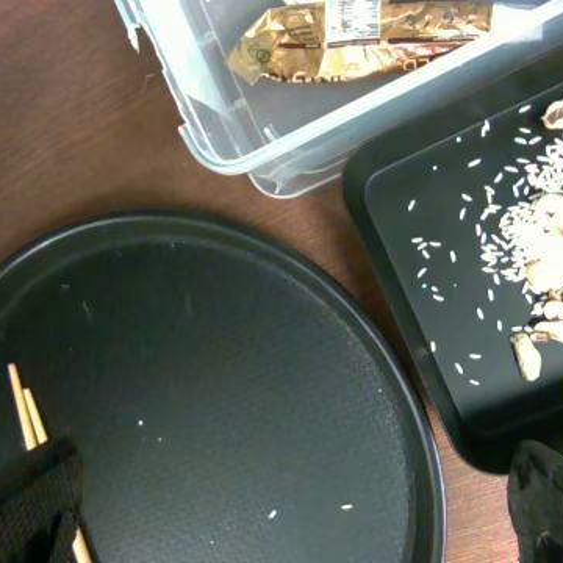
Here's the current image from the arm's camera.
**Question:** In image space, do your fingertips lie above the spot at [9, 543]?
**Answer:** yes

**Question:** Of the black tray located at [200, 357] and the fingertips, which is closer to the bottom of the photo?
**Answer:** the fingertips

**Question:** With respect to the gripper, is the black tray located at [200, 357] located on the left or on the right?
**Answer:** left

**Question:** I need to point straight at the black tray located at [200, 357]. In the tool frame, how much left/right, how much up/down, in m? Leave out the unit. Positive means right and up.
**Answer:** [-0.06, -0.11]

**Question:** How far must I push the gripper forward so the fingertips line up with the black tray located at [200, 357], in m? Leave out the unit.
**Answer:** 0.20

